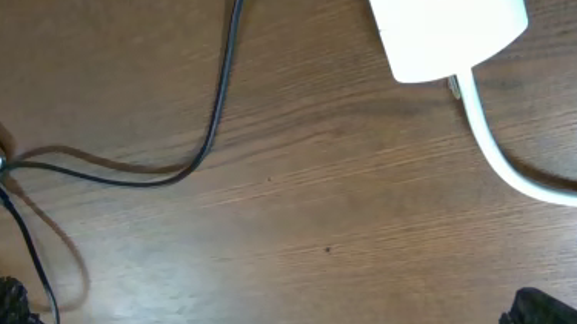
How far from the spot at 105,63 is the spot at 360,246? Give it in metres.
Approximately 0.204 m

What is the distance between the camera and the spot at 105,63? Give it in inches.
Approximately 12.5 in

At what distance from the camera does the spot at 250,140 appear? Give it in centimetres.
Approximately 31.5 cm

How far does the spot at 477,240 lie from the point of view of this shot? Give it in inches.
Approximately 12.0 in

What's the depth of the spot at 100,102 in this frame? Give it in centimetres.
Approximately 33.1 cm

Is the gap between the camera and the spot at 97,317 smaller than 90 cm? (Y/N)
Y

